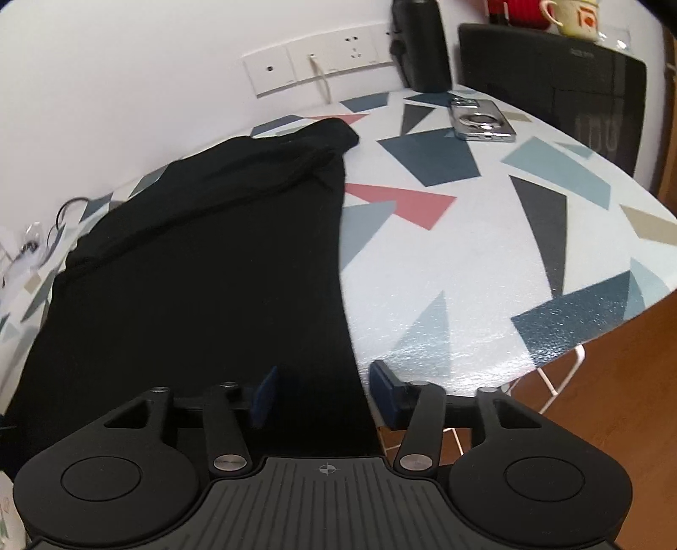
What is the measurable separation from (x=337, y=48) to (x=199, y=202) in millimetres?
442

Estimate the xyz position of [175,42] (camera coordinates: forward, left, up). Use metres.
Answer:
(0.416, 0.281, 0.488)

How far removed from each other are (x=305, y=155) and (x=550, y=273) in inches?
10.86

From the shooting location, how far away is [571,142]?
28.1 centimetres

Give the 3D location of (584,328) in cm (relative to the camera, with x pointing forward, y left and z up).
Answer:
(13.9, -15.4, -1.9)

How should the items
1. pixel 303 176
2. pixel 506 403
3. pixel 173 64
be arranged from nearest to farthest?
pixel 506 403 < pixel 303 176 < pixel 173 64

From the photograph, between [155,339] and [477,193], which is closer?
[155,339]

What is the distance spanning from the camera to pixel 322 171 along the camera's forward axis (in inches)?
12.46

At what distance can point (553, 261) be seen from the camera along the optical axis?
0.579 feet

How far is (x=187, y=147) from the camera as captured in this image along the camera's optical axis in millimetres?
587

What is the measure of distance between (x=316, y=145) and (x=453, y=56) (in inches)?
18.73

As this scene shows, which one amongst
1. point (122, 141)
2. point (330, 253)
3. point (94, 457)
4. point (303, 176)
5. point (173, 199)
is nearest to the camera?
point (94, 457)

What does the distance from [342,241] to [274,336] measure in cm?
10.2

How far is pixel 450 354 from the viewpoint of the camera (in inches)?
6.38

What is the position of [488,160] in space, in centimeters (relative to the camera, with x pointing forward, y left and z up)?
(28.1, -17.6, 14.3)

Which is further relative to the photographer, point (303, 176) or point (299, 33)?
point (299, 33)

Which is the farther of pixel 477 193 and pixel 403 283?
pixel 477 193

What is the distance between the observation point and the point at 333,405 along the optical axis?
147mm

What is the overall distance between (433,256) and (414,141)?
0.701ft

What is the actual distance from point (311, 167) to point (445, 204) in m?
0.150

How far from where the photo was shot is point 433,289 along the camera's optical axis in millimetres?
192

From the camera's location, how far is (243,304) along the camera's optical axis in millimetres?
208

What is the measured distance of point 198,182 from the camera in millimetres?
393
